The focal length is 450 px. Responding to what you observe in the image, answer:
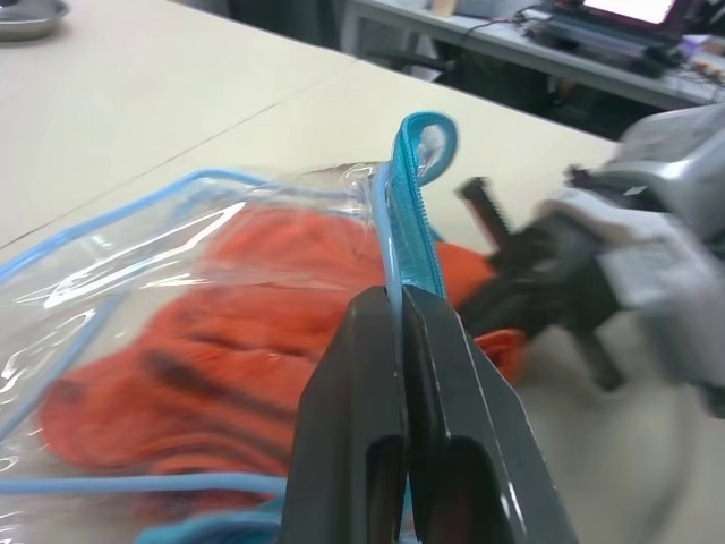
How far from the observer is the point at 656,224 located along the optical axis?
0.150 meters

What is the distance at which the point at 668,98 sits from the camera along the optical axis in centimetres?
85.4

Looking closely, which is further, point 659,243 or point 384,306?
point 659,243

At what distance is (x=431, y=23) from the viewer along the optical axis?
3.165 feet

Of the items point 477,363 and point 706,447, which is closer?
point 477,363

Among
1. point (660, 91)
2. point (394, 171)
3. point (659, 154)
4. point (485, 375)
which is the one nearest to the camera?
point (485, 375)

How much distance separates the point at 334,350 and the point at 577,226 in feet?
0.439

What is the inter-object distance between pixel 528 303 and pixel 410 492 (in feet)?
0.423

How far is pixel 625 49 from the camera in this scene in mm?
907

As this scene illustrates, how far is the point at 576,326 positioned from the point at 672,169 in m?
0.074

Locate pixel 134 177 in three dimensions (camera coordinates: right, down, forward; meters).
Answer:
(-0.159, -0.067, 0.309)

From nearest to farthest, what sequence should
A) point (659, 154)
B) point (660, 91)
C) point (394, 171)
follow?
point (394, 171) → point (659, 154) → point (660, 91)

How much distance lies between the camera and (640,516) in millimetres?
180

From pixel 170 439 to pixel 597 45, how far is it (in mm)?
1092

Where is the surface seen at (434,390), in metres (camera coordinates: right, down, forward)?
(0.010, 0.017, 0.064)

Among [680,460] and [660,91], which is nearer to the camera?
[680,460]

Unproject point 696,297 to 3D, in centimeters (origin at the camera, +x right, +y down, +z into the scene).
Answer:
(9.6, 0.7, 12.7)

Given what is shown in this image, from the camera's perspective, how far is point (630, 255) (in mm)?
147

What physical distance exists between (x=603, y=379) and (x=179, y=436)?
17.6cm

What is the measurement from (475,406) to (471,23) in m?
1.110

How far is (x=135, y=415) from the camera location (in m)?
0.145

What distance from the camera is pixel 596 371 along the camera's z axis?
0.198 meters

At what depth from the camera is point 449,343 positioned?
0.071 meters
